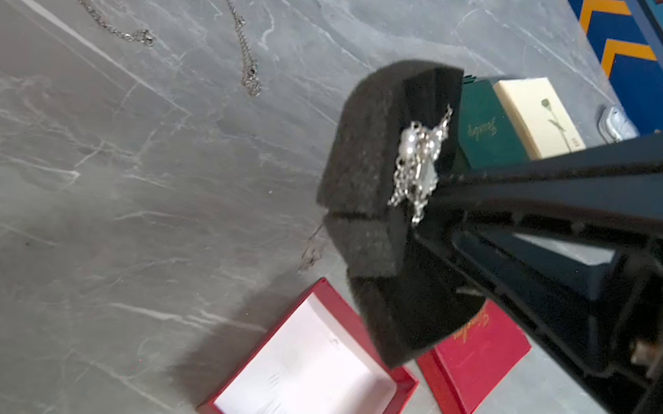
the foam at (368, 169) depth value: 10 cm
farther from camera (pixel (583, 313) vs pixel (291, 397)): Pixel (291, 397)
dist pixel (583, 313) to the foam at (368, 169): 7 cm
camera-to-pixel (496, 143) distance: 37 cm
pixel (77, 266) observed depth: 25 cm
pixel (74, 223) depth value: 25 cm
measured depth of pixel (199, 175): 29 cm
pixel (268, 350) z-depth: 27 cm
